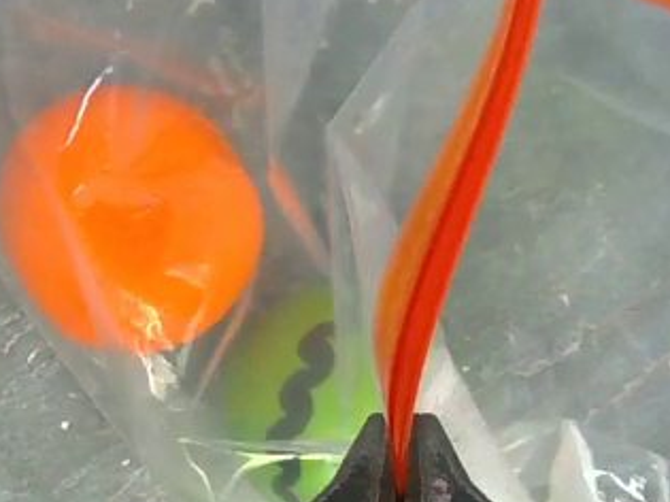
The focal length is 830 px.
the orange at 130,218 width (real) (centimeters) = 9
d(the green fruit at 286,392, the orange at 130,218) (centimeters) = 9
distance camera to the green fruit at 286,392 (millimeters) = 322
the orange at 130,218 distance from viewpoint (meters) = 0.28
